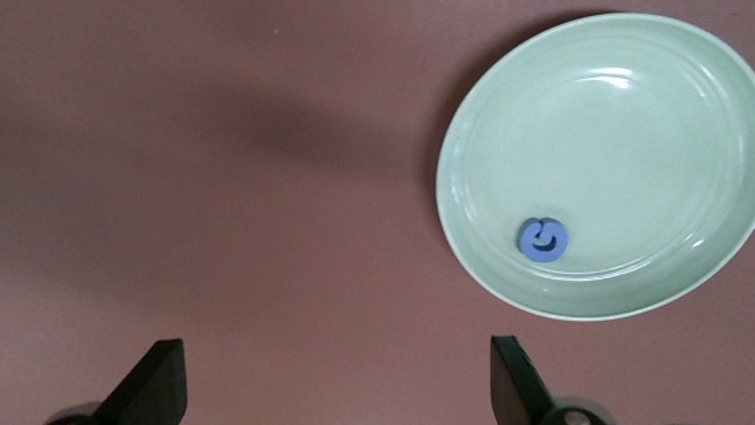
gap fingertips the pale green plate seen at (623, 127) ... 23.9 centimetres.
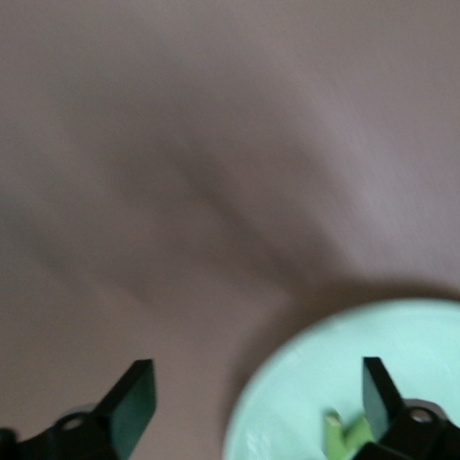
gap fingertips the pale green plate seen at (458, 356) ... 11.4 centimetres.
